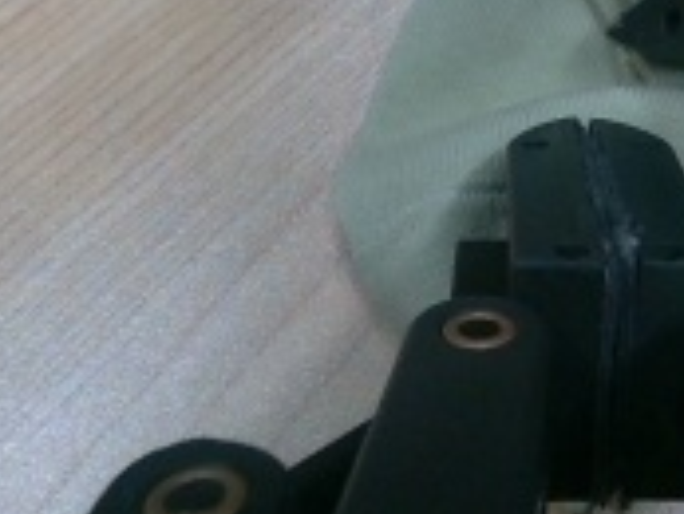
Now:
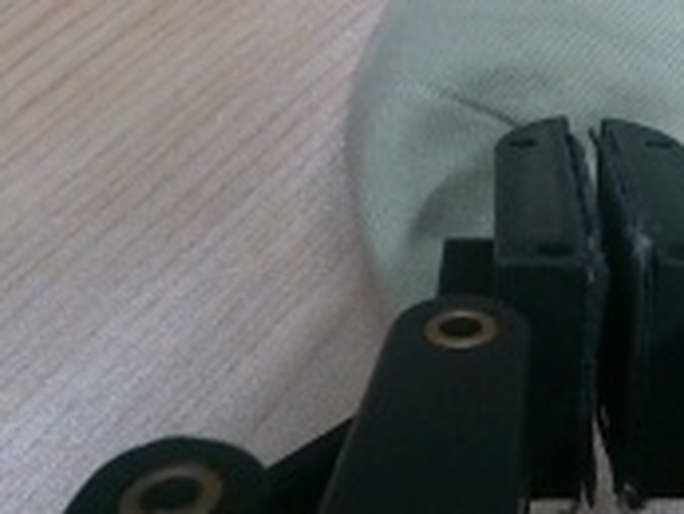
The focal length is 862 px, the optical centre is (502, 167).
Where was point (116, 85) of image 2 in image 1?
[73, 18]
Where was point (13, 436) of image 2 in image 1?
out of view
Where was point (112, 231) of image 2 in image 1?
[63, 152]
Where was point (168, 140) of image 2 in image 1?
[119, 69]
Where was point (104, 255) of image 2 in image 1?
[55, 174]
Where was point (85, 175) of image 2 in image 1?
[40, 102]
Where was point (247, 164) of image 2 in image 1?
[192, 91]
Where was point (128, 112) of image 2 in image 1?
[83, 44]
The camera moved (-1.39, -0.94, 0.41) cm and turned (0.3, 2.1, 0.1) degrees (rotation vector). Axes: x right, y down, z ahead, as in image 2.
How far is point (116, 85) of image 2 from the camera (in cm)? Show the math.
Match in image 1: (73, 18)
Lens distortion: small
With the camera's turn undone = (73, 18) rotated by (-0.3, -2.1, -0.1) degrees = (33, 21)
Parallax in x = 33 - 116 = -83 px
Pixels from centre = 33 - 502 = -469 px
Depth = (focal length * move right - pixels from centre * move ahead) / parallax = (862 * (-1.39) - (-469) * 0.41) / (-83) = (-1198.18 - (-192.29)) / (-83) = -1005.89 / (-83) = 12.1 cm
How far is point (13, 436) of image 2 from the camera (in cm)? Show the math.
Match in image 1: out of view, so can't triangulate
Depth by eye ~ 9.9 cm
